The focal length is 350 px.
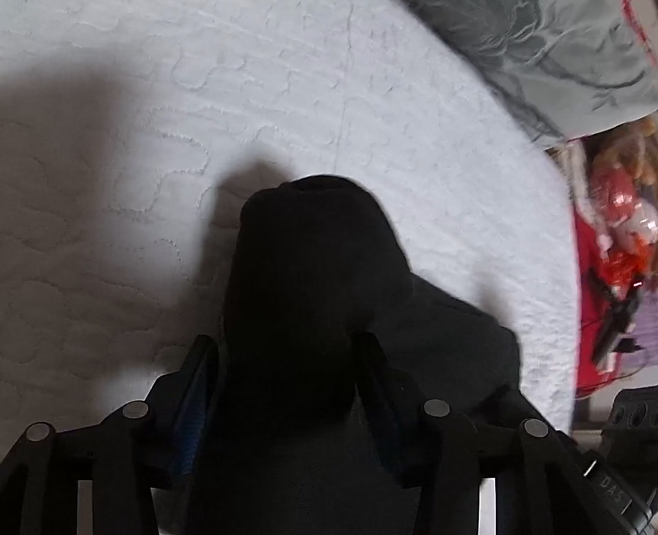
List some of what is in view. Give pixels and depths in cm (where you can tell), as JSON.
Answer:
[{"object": "black pants", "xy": [314, 251]}, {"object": "white quilted bed", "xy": [54, 93], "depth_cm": 6.7}]

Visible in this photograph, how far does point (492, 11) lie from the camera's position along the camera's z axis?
0.222 m

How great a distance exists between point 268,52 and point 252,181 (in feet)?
0.193

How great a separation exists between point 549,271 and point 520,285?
9.1 cm

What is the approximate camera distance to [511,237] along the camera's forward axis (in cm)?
22.3

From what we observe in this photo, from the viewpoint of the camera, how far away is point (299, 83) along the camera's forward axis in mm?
123

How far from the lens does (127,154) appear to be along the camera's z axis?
8.0 cm

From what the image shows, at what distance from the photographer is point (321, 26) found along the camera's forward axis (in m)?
0.140

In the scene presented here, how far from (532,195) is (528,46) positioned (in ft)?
0.476

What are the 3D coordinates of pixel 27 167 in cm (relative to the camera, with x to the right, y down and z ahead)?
(-7.7, -2.6, 6.2)

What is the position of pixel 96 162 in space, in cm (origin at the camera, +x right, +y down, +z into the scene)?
(-6.1, -2.8, 7.5)

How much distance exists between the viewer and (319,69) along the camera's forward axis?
132mm

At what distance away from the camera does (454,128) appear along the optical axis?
198mm

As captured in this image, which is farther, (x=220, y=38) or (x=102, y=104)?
(x=220, y=38)

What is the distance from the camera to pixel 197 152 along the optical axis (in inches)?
3.68

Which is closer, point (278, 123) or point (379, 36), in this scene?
point (278, 123)

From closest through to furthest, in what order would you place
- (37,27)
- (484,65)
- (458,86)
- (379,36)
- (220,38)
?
1. (37,27)
2. (220,38)
3. (379,36)
4. (458,86)
5. (484,65)
